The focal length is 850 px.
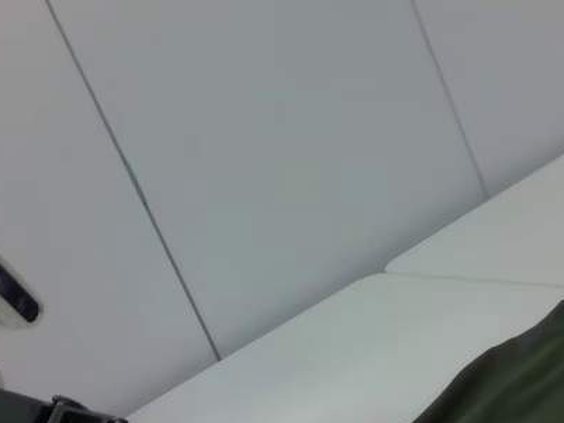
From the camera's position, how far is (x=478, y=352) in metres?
0.637

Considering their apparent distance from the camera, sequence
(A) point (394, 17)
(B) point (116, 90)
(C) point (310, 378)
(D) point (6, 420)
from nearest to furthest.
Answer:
(D) point (6, 420)
(C) point (310, 378)
(B) point (116, 90)
(A) point (394, 17)

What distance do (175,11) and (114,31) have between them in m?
0.068

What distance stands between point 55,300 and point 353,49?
0.431 m

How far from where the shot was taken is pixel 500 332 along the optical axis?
65.7cm

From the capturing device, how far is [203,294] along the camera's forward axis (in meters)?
0.901

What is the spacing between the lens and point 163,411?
2.705 ft

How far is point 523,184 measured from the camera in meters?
1.025

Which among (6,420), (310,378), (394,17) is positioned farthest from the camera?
(394,17)

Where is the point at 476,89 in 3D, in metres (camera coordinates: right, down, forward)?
(0.234, -0.148, 1.045)

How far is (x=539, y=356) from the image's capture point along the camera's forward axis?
0.566m

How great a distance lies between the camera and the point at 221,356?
90.7cm

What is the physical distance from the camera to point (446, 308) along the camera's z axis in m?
0.751

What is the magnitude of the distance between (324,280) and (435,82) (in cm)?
27.3

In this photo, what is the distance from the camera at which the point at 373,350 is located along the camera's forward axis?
73.2cm

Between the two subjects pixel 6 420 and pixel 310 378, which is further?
pixel 310 378

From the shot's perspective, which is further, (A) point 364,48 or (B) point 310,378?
(A) point 364,48

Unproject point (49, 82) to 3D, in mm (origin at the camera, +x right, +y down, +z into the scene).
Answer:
(-227, -126, 833)

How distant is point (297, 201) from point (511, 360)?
40.9 centimetres

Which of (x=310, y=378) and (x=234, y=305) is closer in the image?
(x=310, y=378)

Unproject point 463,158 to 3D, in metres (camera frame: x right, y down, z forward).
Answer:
(0.219, -0.065, 1.040)

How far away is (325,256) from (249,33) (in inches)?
10.28

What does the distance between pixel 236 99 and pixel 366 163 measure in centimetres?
17.4
